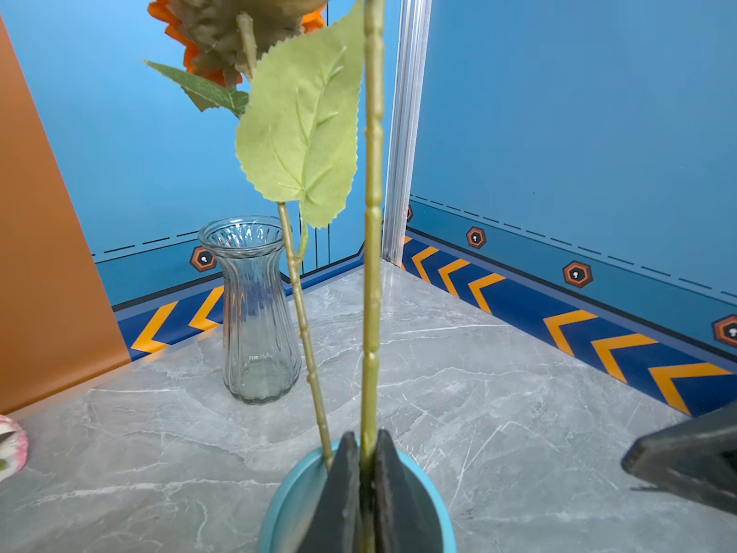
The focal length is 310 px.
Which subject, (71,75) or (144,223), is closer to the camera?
(71,75)

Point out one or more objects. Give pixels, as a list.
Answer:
- empty glass vase [256,310]

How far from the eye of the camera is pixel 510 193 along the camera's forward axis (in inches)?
23.46

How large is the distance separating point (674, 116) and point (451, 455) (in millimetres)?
508

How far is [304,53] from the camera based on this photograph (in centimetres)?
12.9

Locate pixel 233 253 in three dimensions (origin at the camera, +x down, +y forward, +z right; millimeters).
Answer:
(-22, 306, -134)

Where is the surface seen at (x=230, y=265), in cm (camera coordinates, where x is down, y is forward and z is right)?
(-1.1, 32.3, -14.5)

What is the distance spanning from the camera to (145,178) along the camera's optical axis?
416 mm

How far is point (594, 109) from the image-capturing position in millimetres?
470

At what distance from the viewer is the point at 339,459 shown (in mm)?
78

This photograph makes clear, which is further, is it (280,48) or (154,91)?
(154,91)

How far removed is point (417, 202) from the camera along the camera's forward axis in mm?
758

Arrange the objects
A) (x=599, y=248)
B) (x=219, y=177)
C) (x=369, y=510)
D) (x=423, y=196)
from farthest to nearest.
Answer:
(x=423, y=196) > (x=599, y=248) > (x=219, y=177) > (x=369, y=510)

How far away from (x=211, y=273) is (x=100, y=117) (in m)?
0.245

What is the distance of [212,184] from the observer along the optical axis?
1.573 feet

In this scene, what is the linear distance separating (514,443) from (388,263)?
47.0 cm

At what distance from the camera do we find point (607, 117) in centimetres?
46.3

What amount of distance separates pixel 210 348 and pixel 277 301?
0.663ft
